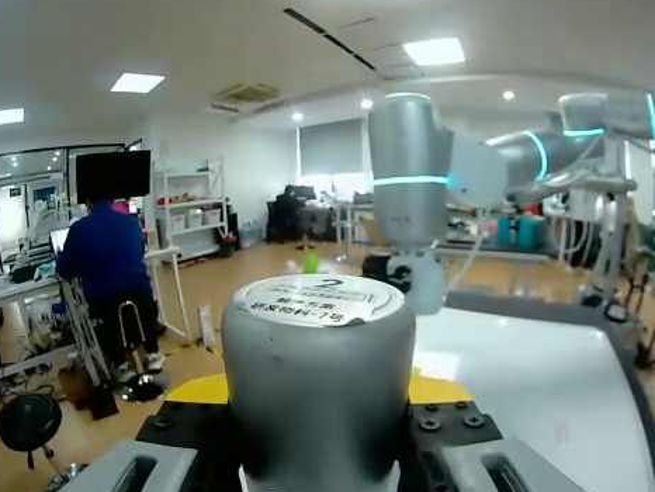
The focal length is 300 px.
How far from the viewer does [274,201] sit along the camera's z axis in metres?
5.656

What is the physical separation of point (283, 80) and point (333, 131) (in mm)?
2047

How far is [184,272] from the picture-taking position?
12.914 feet

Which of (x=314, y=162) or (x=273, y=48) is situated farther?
(x=314, y=162)

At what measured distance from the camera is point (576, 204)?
3322 millimetres

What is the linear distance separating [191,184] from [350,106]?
3014mm

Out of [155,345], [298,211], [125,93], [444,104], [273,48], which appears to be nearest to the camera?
[155,345]

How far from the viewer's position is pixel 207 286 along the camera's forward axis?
132.71 inches

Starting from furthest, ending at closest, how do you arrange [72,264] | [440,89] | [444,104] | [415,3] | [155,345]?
[444,104], [440,89], [415,3], [155,345], [72,264]

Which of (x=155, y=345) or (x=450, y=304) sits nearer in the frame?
(x=450, y=304)

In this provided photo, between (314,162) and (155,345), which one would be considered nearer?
(155,345)

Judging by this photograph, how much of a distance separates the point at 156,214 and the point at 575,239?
21.796 ft

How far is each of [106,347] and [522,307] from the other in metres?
1.911

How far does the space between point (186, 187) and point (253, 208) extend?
4.610 feet

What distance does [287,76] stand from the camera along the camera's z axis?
346.4 cm

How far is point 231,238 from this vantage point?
494.0 centimetres

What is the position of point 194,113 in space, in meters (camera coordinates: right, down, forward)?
(-2.296, -2.310, 4.432)

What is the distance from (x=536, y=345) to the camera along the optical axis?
0.476 metres

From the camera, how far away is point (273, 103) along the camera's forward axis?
4.586 metres

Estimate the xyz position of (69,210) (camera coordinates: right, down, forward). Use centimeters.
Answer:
(-223.5, -31.7, 184.8)

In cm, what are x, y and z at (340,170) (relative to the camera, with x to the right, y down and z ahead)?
(25.8, -144.8, 561.3)

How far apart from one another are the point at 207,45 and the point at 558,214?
518.3 centimetres

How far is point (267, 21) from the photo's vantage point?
207.0cm
